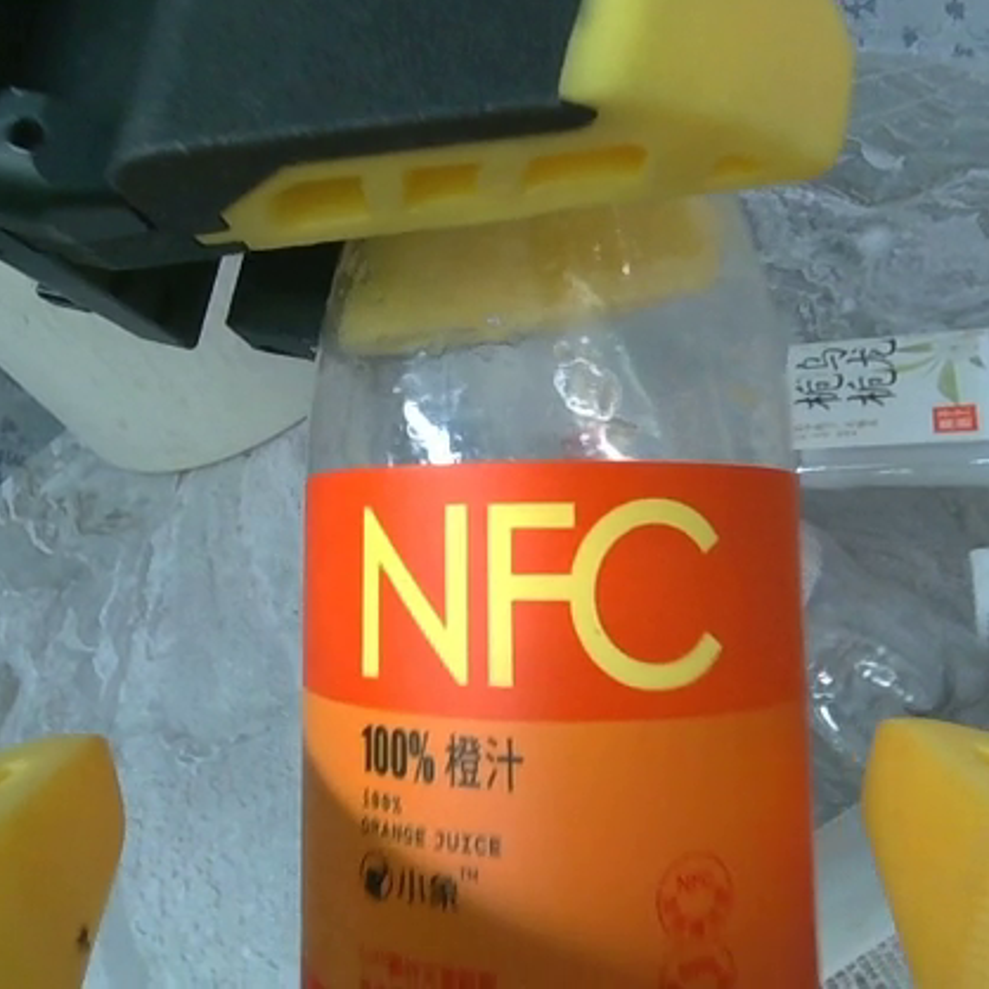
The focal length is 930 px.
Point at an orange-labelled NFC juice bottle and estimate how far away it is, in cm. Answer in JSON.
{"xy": [559, 758], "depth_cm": 8.1}
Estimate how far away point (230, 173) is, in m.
0.074
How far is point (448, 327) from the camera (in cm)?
9.6
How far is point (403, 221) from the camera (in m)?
0.086
